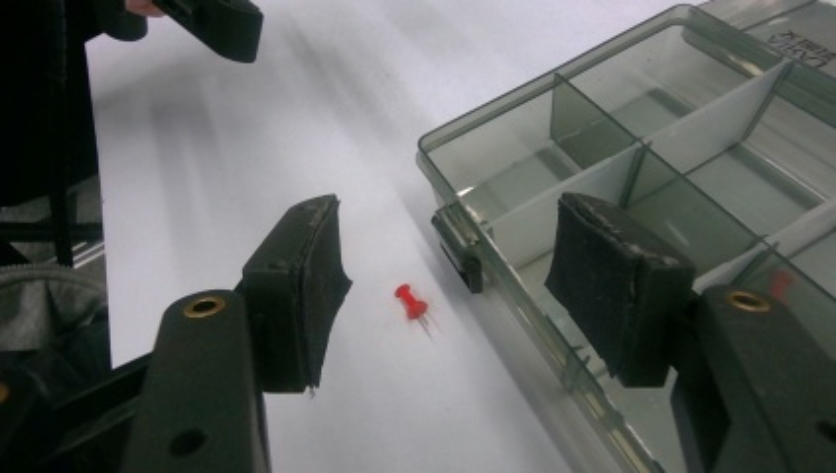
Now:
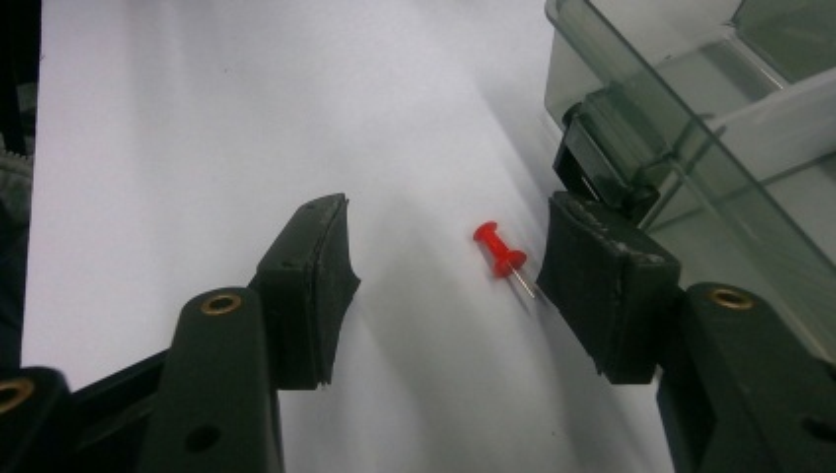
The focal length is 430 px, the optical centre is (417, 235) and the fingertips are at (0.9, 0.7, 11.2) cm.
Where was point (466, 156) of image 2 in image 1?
[390, 243]
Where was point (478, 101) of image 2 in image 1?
[398, 204]
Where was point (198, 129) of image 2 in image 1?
[215, 241]
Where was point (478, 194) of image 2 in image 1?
[397, 266]
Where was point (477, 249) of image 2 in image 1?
[398, 302]
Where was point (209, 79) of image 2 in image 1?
[220, 206]
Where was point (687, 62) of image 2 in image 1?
[528, 163]
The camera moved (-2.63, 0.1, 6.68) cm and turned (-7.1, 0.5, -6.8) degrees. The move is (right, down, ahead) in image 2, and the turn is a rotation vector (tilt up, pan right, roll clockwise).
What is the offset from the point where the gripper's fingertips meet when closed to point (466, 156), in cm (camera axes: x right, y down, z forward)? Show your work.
Same point in image 1: (390, 243)
Lens distortion: small
Without the rotation = (390, 243) rotated by (7.1, -0.5, 6.8) degrees = (388, 186)
Disparity in x = 388 − 466 = -78 px
Pixels from centre = 388 − 417 = -29 px
Depth = (focal length × move right − pixels from centre × move ahead) / disparity = (430 × (-2.63) − (-29) × 6.68) / (-78) = (-1130.9 − (-193.72)) / (-78) = -937.18 / (-78) = 12.0 cm
Right of the camera = (x − centre x) × depth / focal length = (466 − 417) × 12.0 / 430 = 1.4 cm
Down from the camera = (y − centre y) × depth / focal length = (156 − 235) × 12.0 / 430 = -2.2 cm
From the fingertips = (right, down, depth) − fingertips = (1.4, -2.2, 12.0) − (0.9, 0.7, 11.2) = (0.5, -2.9, 0.8) cm
Between the fingers? no
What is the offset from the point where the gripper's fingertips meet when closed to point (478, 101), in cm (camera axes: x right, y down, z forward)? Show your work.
Same point in image 1: (398, 204)
Lens distortion: small
Without the rotation = (398, 204) rotated by (7.1, -0.5, 6.8) degrees = (401, 147)
Disparity in x = 401 − 478 = -77 px
Pixels from centre = 401 − 417 = -16 px
Depth = (focal length × move right − pixels from centre × move ahead) / disparity = (430 × (-2.63) − (-16) × 6.68) / (-77) = (-1130.9 − (-106.88)) / (-77) = -1024.02 / (-77) = 13.3 cm
Right of the camera = (x − centre x) × depth / focal length = (478 − 417) × 13.3 / 430 = 1.9 cm
Down from the camera = (y − centre y) × depth / focal length = (101 − 235) × 13.3 / 430 = -4.1 cm
From the fingertips = (right, down, depth) − fingertips = (1.9, -4.1, 13.3) − (0.9, 0.7, 11.2) = (1.0, -4.8, 2.1) cm
Between the fingers? no
